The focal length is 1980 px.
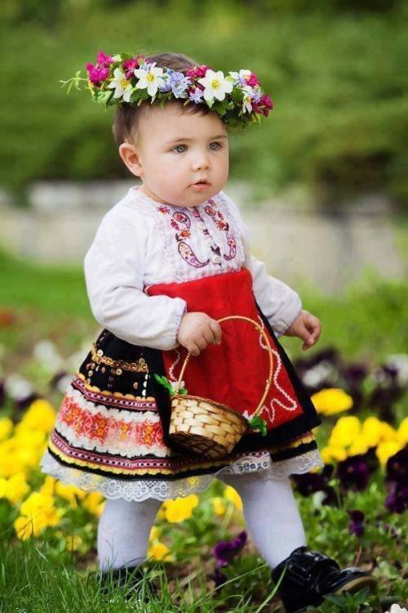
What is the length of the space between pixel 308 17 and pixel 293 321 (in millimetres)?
16903

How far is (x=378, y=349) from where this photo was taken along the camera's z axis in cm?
1028

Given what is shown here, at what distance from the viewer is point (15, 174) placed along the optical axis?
22.0 meters

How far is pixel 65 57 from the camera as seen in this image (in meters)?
24.2

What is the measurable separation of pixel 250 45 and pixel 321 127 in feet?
19.4

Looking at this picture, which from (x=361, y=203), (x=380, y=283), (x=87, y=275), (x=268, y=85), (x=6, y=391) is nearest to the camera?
(x=87, y=275)

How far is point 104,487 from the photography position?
4820 mm

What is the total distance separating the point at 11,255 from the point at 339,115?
746 centimetres

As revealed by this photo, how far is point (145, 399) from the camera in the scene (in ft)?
15.4

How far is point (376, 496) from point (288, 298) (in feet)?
3.47

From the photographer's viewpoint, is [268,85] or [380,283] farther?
[268,85]

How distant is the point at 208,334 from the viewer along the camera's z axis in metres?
4.44

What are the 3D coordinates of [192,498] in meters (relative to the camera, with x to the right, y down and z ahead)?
(-0.03, 0.57, 5.83)

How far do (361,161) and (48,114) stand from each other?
829 centimetres

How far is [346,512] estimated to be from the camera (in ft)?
19.6

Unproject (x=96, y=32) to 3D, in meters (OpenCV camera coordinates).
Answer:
(-1.43, -3.64, 26.28)

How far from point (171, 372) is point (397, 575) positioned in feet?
3.57

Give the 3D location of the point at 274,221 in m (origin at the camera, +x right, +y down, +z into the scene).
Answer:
(0.58, -0.69, 16.20)

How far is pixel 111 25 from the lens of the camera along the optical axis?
26.2 m

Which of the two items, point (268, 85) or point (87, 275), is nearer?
point (87, 275)

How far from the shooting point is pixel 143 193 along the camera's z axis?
495 cm

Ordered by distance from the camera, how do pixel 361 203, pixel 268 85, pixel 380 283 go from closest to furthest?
pixel 380 283, pixel 361 203, pixel 268 85

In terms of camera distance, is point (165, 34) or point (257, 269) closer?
point (257, 269)
